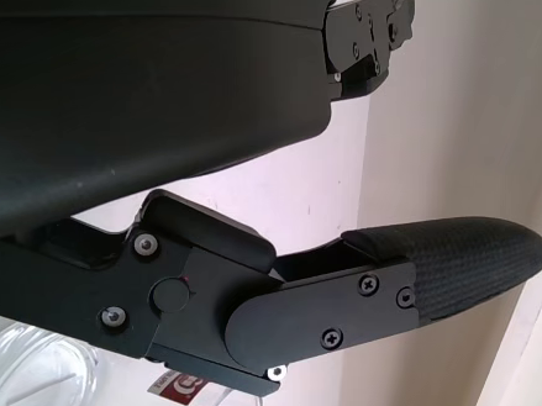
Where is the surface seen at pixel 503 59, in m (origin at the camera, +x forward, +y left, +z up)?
(0.483, -0.232, 0.143)

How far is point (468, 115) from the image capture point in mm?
521

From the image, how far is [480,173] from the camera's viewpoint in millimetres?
541

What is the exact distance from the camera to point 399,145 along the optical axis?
1.850ft

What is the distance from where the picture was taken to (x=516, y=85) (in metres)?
0.488

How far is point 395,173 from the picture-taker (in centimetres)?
58.0

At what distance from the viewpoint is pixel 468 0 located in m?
0.477

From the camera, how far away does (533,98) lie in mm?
486

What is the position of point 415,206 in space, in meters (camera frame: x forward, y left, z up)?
(0.588, -0.177, -0.005)

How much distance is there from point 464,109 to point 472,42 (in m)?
0.068

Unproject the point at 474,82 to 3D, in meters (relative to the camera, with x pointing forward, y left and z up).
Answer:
(0.503, -0.212, 0.126)

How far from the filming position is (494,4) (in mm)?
469

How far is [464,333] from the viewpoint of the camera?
2.280 feet
